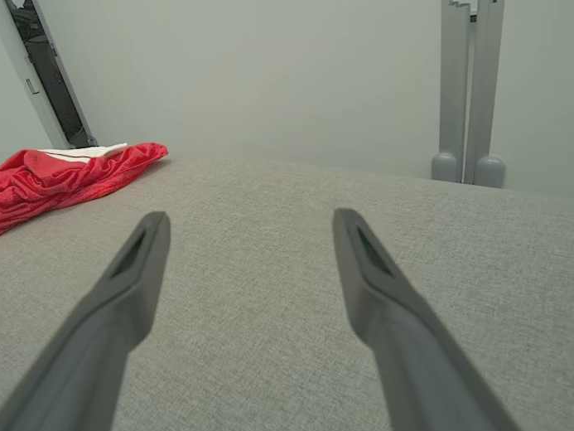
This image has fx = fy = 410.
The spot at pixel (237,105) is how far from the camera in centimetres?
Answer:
about 87 cm
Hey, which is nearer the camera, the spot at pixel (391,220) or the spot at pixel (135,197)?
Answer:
the spot at pixel (391,220)
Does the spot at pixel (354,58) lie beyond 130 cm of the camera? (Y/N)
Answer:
N
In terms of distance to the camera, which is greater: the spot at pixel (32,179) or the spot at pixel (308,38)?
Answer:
the spot at pixel (308,38)
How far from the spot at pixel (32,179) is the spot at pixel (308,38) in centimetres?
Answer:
about 51 cm
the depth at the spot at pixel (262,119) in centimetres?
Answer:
about 86 cm
